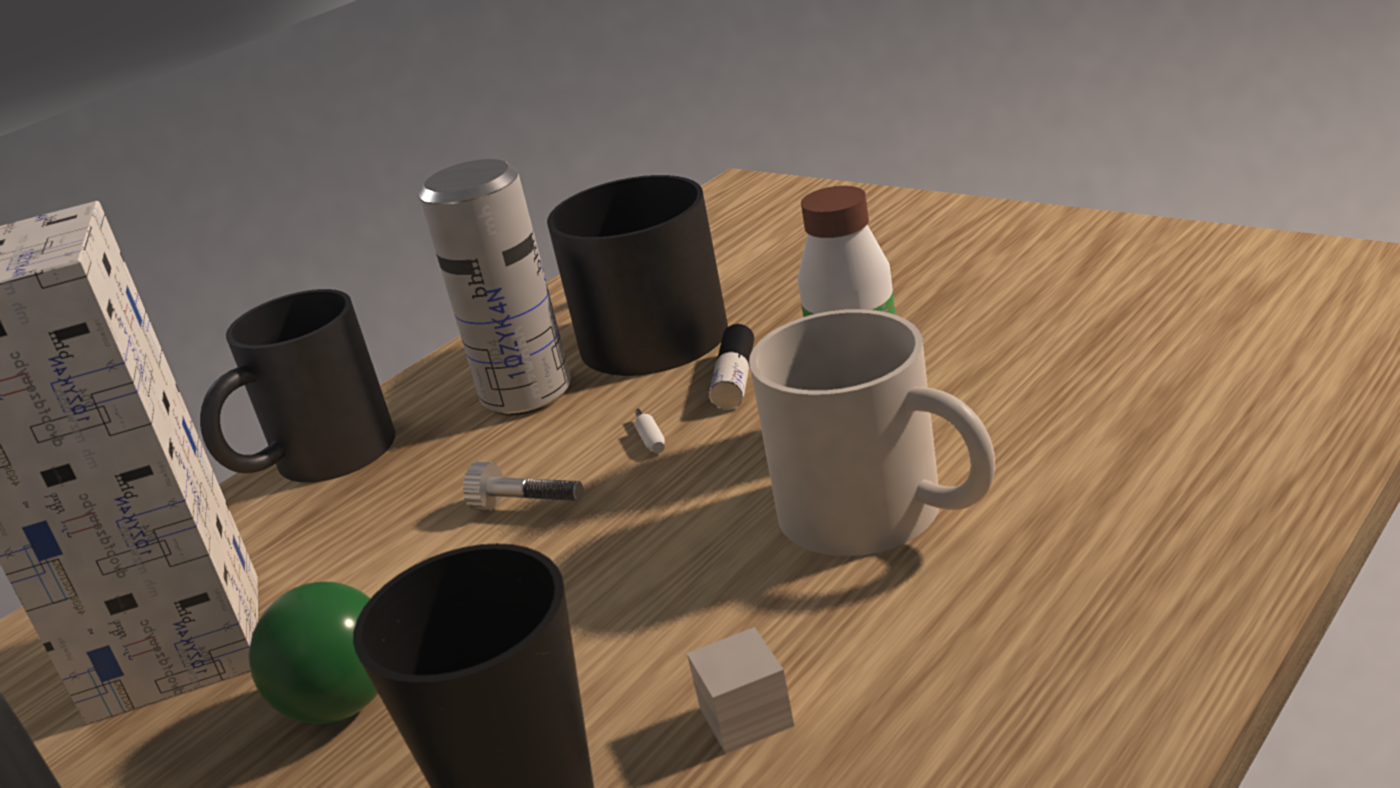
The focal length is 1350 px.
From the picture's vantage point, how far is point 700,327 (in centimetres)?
76.7

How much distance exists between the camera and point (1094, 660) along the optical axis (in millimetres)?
506

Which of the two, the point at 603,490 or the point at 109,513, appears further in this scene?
the point at 603,490

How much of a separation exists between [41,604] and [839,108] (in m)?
3.02

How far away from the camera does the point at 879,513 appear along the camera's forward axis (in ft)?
1.89

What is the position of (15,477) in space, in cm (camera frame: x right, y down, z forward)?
(-26.6, 3.2, 52.5)

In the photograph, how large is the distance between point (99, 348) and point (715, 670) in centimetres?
26.3

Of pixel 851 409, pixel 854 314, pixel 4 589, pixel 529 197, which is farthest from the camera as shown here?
pixel 529 197

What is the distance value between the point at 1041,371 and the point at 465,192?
30.8 centimetres

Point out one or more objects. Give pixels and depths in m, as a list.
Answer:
- battery [732, 367]: 0.719 m
- plug [649, 432]: 0.691 m

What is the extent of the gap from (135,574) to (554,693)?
22.5cm

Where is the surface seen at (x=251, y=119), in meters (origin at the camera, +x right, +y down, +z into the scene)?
(-1.438, -0.880, 4.336)

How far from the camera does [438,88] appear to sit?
4.26 meters

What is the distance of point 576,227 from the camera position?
31.42 inches

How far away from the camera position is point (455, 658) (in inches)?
18.80

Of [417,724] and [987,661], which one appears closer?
[417,724]

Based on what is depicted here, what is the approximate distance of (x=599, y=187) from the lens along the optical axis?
0.80 m

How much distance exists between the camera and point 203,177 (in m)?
3.87
